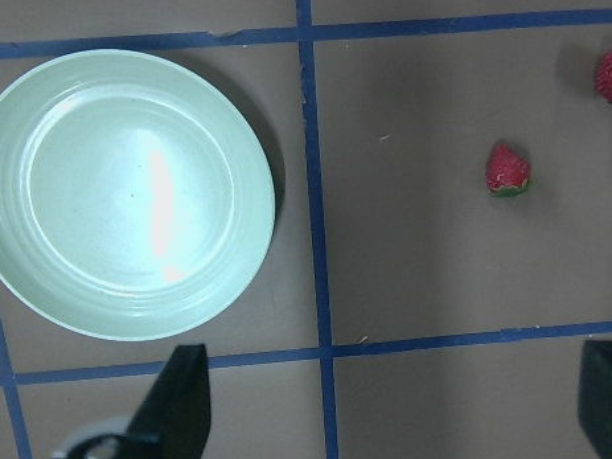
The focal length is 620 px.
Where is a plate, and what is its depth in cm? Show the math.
Pixel: (119, 188)
Opposite edges: (120, 50), (120, 339)
Span in the image = 339 - 50 = 289 px
Real span ≈ 19.8 cm
Depth = focal length · real span / span in the image = 620 · 19.8 / 289 = 42.5 cm
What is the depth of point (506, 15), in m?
0.42
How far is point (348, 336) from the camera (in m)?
0.48
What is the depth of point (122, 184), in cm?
42.6
